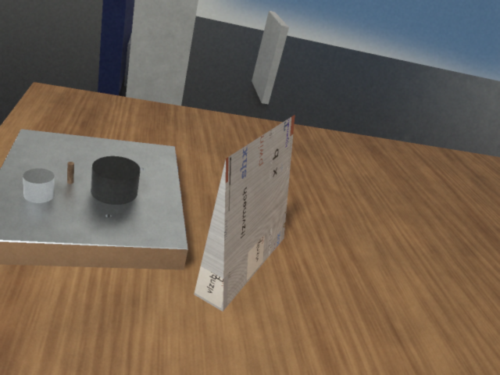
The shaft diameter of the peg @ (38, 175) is 1.0 inches.
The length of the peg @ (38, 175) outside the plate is 0.8 inches.
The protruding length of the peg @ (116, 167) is 1.1 inches.
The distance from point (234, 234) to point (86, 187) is 6.8 inches.
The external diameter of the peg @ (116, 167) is 1.8 inches.
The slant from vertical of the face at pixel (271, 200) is 12°.
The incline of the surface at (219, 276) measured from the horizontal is 90°.
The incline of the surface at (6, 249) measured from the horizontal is 90°.
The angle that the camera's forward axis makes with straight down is 60°.
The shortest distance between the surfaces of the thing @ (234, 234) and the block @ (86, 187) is 1.0 inches.
